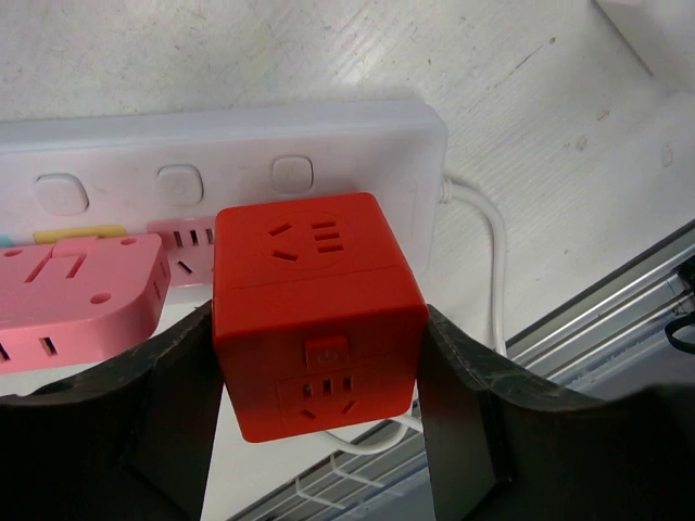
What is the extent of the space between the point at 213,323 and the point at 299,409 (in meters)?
0.04

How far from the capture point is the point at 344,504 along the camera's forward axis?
414 millimetres

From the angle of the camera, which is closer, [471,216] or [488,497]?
[488,497]

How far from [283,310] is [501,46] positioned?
0.14 meters

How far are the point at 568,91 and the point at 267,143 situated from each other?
138 millimetres

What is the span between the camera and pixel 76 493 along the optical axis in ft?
0.21

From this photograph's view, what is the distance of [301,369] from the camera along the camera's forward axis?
0.12m

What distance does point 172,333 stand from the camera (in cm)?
11.0

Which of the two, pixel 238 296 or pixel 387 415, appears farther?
pixel 387 415

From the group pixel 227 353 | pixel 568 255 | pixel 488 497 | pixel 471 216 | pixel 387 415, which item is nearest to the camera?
pixel 488 497

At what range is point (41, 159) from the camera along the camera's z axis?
14.5 centimetres

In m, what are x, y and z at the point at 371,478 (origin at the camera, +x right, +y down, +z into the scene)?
(0.030, 0.196, 0.389)

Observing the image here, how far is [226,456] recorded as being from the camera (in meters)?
0.33

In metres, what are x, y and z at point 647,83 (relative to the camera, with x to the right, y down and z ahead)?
(0.141, -0.083, 0.193)

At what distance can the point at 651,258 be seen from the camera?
0.870 ft

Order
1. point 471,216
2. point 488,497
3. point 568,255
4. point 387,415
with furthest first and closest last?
point 568,255 > point 471,216 > point 387,415 > point 488,497

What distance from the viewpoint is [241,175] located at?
0.16 meters

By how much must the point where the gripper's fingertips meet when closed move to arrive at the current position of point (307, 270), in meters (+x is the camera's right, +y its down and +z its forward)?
(-0.004, -0.015, -0.022)

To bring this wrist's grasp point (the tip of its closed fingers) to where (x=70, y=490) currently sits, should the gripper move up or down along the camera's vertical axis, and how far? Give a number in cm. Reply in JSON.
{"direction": "down", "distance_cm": 1.7}

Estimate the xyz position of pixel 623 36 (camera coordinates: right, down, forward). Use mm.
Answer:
(117, -94, 173)

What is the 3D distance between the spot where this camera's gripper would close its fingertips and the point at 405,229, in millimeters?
59

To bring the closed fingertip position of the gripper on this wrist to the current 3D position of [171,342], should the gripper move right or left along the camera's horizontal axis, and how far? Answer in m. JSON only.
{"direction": "left", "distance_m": 0.036}

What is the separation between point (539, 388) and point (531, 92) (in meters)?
0.16

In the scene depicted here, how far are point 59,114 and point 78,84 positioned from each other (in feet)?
0.05

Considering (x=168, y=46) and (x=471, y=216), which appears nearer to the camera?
(x=168, y=46)

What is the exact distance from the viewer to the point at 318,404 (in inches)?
5.34

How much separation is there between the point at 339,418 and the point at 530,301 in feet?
0.59
